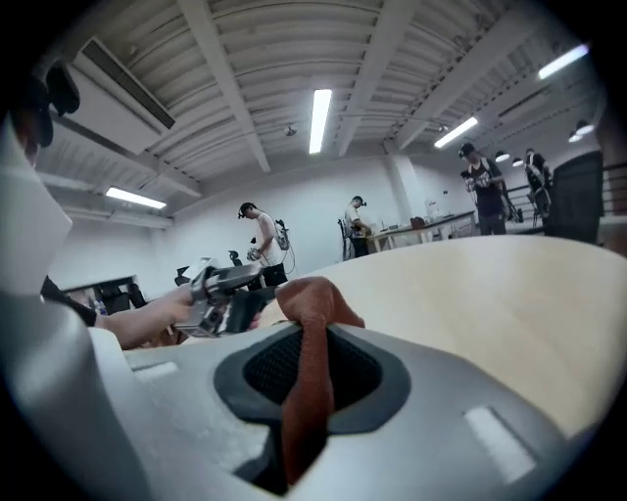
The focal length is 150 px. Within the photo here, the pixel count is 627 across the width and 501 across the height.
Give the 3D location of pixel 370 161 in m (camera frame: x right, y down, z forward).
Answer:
(1.399, -2.236, 3.255)

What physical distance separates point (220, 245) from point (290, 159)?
258.4cm

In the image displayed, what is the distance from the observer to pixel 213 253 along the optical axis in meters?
3.164

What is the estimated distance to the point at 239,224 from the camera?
316.5 centimetres

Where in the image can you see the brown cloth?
[306,323]

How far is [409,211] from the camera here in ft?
10.510

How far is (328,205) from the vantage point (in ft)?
10.657

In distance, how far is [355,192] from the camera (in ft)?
10.731

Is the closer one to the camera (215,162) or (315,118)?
(315,118)

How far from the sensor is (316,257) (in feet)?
10.741

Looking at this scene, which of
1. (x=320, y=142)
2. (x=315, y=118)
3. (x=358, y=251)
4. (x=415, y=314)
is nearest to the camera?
(x=415, y=314)

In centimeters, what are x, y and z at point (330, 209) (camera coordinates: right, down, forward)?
(35.3, -92.6, 325.5)

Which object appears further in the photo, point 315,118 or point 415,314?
point 315,118

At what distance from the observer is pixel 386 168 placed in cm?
330.3

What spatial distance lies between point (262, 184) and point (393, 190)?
3201mm

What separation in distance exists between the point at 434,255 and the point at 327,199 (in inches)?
119.94

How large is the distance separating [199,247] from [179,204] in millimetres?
1298

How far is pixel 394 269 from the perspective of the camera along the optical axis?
46.1 centimetres
